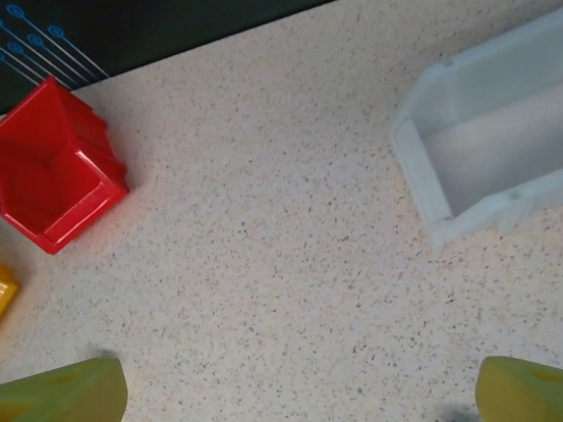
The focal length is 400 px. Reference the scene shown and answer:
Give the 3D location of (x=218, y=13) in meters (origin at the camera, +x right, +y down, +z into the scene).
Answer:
(-0.075, -0.235, 0.485)

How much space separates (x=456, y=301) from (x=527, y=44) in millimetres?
195

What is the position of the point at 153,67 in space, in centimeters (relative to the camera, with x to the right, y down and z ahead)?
(-17.3, -19.2, 54.8)

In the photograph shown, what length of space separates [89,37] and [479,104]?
470 mm

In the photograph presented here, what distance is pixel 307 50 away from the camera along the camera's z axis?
1.480 feet

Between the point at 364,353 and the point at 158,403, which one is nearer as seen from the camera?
the point at 364,353

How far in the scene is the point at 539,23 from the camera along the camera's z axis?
273 mm

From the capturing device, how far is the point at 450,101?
12.64 inches

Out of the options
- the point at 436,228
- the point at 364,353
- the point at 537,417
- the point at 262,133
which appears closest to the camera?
the point at 537,417

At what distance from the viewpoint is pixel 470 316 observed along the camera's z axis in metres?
0.298

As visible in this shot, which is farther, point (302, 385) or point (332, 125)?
point (332, 125)

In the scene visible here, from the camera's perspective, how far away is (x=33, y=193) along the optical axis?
1.634 feet

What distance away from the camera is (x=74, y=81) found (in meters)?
0.595

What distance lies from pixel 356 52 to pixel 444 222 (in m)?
0.226

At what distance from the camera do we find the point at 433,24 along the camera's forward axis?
15.67 inches

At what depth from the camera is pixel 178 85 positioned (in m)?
0.517

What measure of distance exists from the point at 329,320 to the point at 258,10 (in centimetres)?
36.6

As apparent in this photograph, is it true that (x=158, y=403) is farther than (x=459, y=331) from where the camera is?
Yes

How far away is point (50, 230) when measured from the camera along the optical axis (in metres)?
0.455

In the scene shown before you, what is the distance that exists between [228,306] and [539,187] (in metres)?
0.276

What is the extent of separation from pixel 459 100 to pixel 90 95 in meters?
0.501

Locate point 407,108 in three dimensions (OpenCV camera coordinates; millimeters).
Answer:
(101, -82, 320)

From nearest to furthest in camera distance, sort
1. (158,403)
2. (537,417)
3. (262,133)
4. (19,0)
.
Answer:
1. (537,417)
2. (158,403)
3. (262,133)
4. (19,0)
